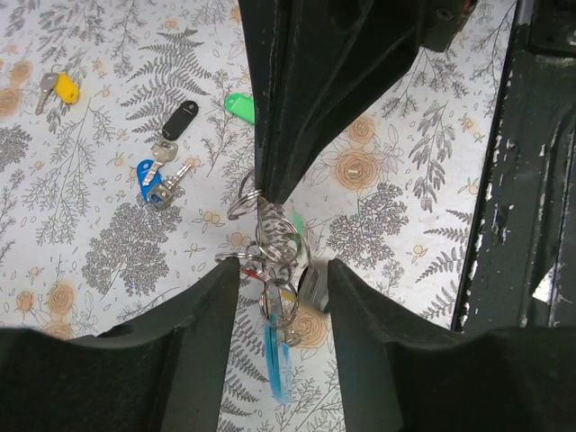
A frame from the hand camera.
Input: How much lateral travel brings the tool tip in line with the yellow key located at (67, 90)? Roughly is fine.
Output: Left by 0.25 m
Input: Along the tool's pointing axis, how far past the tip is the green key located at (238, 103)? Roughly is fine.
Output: 0.24 m
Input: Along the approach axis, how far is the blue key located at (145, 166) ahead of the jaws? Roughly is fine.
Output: 0.19 m
